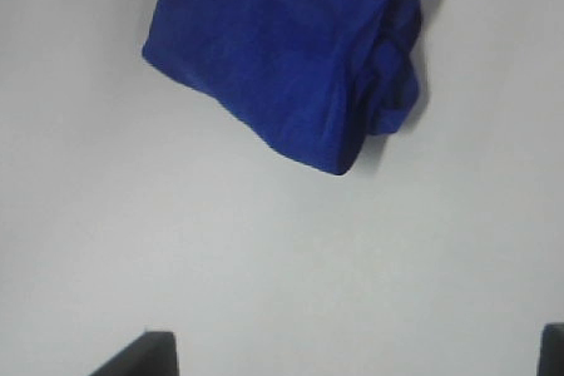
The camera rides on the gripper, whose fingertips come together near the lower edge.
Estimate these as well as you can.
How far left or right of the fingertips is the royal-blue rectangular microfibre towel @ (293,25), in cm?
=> Looks like 2.8 centimetres left.
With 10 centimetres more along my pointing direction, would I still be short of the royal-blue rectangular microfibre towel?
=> Yes
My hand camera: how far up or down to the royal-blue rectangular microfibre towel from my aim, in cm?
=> Nudge it 4.3 centimetres up.
